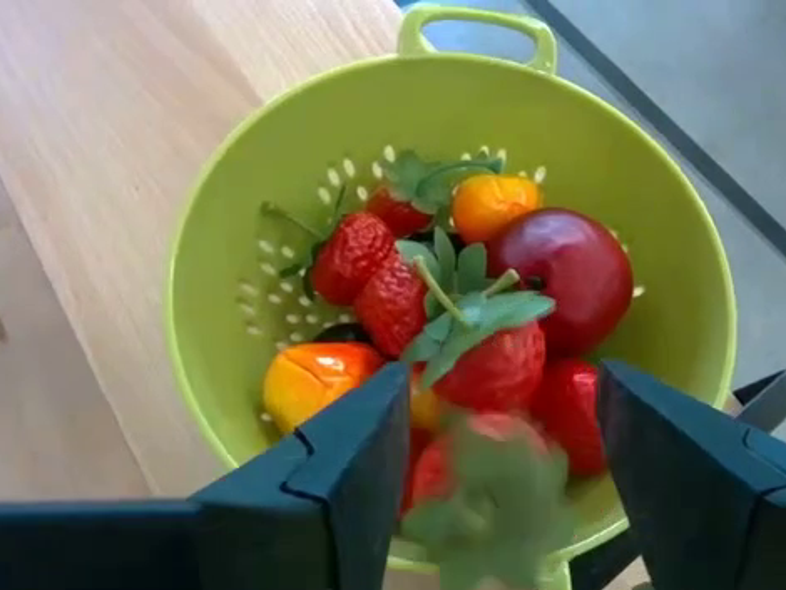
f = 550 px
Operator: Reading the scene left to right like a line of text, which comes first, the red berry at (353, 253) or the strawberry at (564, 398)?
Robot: The red berry.
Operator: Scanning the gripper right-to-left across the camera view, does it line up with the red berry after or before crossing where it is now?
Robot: After.
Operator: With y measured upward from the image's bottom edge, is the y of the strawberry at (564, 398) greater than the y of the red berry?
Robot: No.
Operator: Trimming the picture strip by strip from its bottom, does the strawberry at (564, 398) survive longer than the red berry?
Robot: No.
